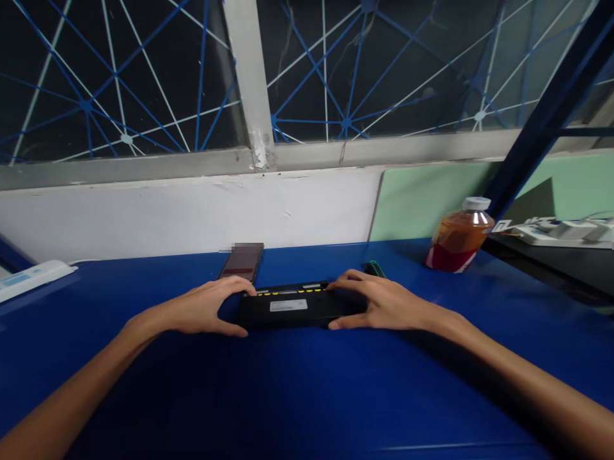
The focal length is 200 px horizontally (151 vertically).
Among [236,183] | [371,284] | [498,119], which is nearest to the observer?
[371,284]

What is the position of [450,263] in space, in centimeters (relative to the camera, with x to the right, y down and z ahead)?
(25.4, 7.8, 39.3)

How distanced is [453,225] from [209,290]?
405 mm

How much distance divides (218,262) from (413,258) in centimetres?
43.9

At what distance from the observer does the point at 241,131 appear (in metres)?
0.393

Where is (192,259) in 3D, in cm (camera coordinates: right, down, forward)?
(-26.1, 8.7, 41.7)

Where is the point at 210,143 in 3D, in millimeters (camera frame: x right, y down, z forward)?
(-210, -249, 397)

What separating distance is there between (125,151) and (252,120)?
0.299 m

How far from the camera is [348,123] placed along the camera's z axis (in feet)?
1.482

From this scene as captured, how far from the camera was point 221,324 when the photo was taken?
0.803 feet

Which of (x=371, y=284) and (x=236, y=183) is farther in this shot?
(x=236, y=183)

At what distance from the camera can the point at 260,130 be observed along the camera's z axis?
38.3cm

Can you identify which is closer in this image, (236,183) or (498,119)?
(236,183)

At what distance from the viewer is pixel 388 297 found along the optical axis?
0.859ft

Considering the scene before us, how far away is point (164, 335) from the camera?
8.67 inches

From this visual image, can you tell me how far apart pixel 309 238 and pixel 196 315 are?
0.332 m

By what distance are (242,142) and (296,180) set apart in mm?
165

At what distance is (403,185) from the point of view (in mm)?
437

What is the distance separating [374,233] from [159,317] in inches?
18.72

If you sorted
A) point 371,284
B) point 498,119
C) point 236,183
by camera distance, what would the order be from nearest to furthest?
point 371,284 → point 236,183 → point 498,119

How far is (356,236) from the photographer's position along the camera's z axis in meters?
0.526

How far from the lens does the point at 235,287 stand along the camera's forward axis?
0.277 metres
